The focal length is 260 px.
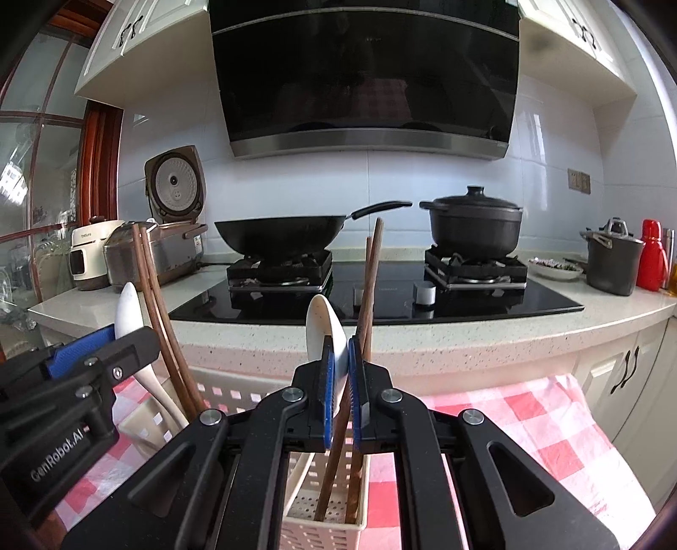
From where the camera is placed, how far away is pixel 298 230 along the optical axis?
1.585ft

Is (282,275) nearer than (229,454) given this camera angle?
No

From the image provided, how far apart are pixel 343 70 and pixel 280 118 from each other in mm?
232

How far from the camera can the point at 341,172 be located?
0.81 metres

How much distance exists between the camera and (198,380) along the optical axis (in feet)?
0.56

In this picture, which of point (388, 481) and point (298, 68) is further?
point (298, 68)

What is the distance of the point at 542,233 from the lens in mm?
814

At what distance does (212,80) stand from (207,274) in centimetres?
78.5

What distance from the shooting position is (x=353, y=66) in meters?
0.53

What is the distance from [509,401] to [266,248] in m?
0.51

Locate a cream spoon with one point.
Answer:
(323,328)

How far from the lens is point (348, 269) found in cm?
71.4

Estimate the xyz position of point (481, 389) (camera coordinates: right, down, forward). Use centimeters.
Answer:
(21.2, 16.4, 32.6)

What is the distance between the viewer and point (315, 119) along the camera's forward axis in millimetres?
652

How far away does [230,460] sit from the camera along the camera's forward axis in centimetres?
6.0

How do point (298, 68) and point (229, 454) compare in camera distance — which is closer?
point (229, 454)

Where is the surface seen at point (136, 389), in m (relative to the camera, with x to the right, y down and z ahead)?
(-0.353, 0.189, 0.319)

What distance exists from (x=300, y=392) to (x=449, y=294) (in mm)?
456
